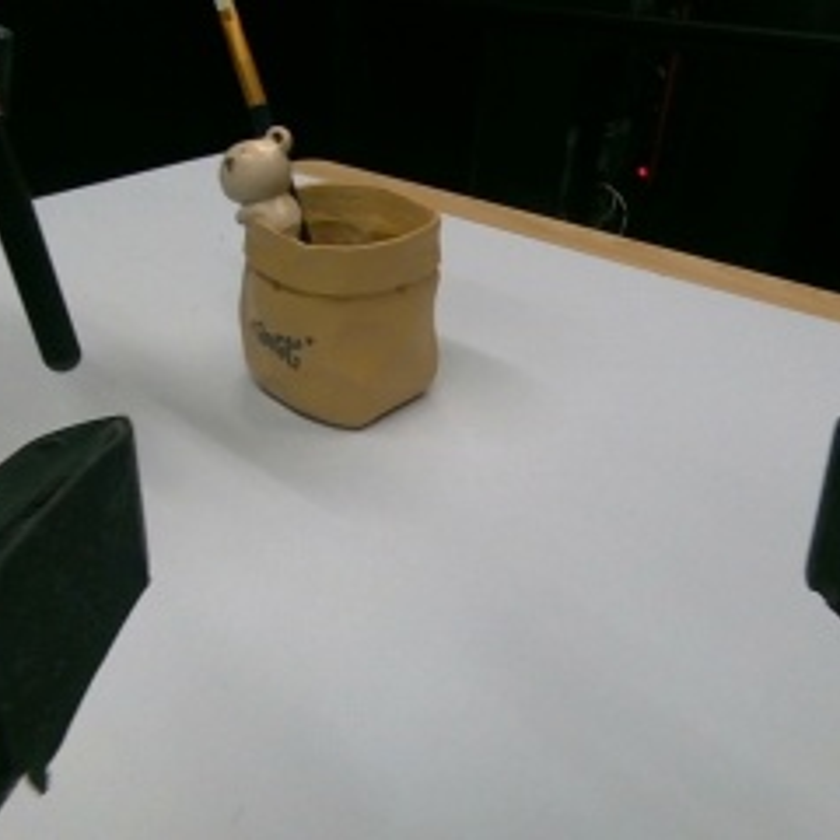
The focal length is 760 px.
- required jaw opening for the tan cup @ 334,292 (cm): 7.7
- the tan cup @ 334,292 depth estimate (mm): 272
